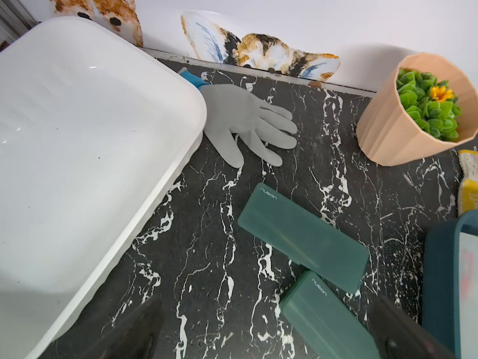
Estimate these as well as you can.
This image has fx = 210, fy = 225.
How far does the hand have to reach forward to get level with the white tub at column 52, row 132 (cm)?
24.2 centimetres
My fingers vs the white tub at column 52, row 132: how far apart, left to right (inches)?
12.1 inches to the left
